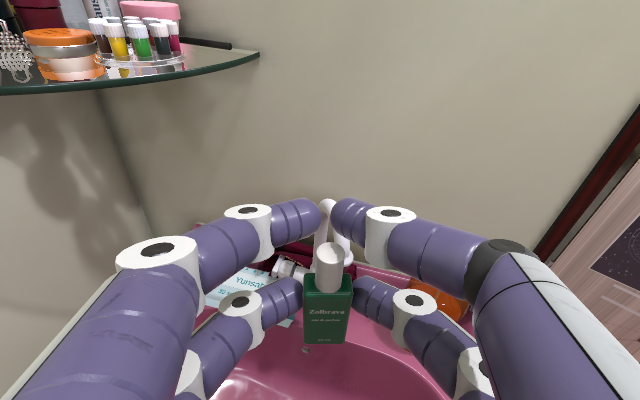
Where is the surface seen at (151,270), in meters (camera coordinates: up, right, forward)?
(-0.023, -0.055, 0.095)

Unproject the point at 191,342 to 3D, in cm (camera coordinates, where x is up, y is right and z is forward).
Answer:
(-7.2, -6.5, 14.6)

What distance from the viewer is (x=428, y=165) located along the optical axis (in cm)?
34.6

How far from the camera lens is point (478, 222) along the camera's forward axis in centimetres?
37.3

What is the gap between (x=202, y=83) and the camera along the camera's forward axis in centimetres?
36.2

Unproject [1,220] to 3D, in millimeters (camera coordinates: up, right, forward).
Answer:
(-24, -366, 334)

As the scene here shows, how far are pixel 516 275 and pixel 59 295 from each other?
22.00 inches

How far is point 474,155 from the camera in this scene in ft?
1.068

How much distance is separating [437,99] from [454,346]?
246mm

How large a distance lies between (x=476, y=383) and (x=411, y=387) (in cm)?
34.5

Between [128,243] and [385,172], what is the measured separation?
0.470 metres

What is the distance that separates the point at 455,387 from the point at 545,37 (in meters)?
0.290

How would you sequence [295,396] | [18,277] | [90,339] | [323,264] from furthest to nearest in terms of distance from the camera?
[295,396] → [18,277] → [323,264] → [90,339]

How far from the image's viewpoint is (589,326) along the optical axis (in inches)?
2.66

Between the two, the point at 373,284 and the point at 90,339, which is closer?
the point at 90,339

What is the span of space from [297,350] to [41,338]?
0.363 meters

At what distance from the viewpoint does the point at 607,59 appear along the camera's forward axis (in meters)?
0.250

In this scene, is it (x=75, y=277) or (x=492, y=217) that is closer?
(x=492, y=217)

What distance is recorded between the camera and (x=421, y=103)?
309 millimetres

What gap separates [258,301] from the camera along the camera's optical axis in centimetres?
17.7

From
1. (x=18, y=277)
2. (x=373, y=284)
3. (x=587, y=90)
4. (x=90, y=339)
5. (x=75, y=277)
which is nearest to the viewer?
(x=90, y=339)

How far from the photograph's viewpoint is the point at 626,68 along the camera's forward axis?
250mm
